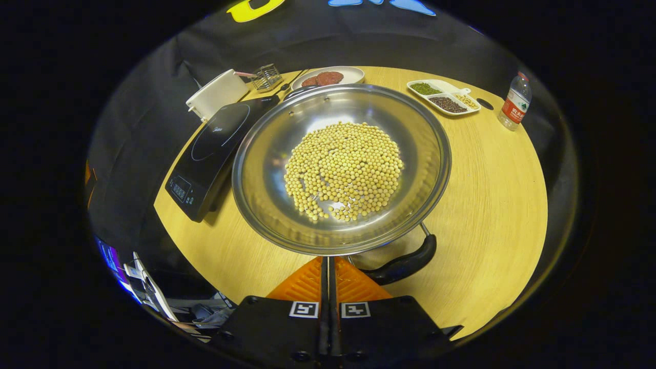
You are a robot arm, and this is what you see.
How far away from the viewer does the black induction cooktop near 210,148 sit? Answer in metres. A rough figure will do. about 0.29 metres
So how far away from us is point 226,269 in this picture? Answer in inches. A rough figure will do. about 8 inches
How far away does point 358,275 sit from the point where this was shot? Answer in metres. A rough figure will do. about 0.10 metres
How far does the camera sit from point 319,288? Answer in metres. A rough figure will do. about 0.09 metres
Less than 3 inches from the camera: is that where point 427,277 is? no
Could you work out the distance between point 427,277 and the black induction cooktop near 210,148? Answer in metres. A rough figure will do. about 0.47 metres
